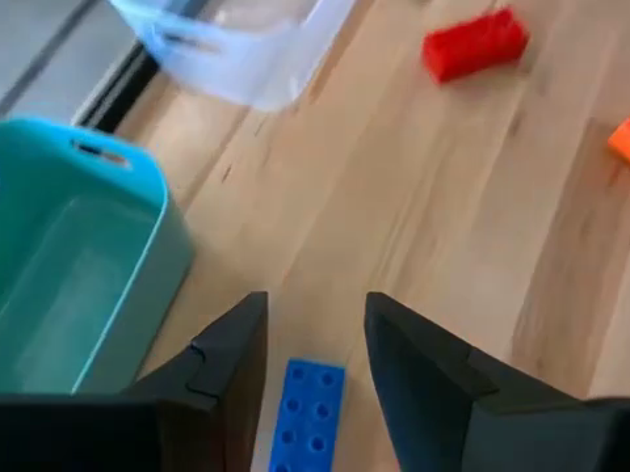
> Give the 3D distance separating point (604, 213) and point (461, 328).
Just about 11.6 cm.
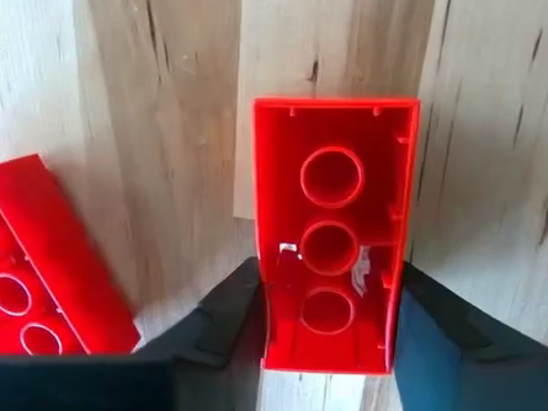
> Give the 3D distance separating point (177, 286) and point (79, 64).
Just about 6.6 cm.
